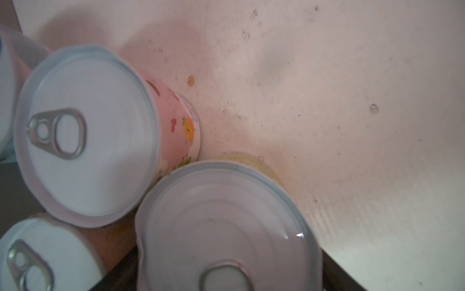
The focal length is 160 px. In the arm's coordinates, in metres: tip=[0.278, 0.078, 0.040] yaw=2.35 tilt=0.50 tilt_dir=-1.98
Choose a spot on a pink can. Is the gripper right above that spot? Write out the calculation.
Pink can: pixel (105, 130)
Spot straight below the gripper: (229, 215)
Offset right in the picture ≈ -0.046 m
Offset up in the picture ≈ 0.056 m
Picture right, in the arm's axes = (cos(yaw), sin(yaw)) = (cos(2.35), sin(2.35)) = (-0.703, 0.711)
Picture up, in the arm's axes = (-sin(yaw), cos(yaw)) = (-0.711, -0.703)
Move = offset right * picture right + offset up * picture up = -0.046 * (-0.703, 0.711) + 0.056 * (-0.711, -0.703) = (-0.007, -0.072) m
New position = tip + move = (0.278, 0.078) + (-0.007, -0.072) = (0.271, 0.006) m
Length of the move = sqrt((-0.007)^2 + (-0.072)^2) = 0.072 m
Lined up (within 0.02 m)? 0.072 >= 0.02, so no
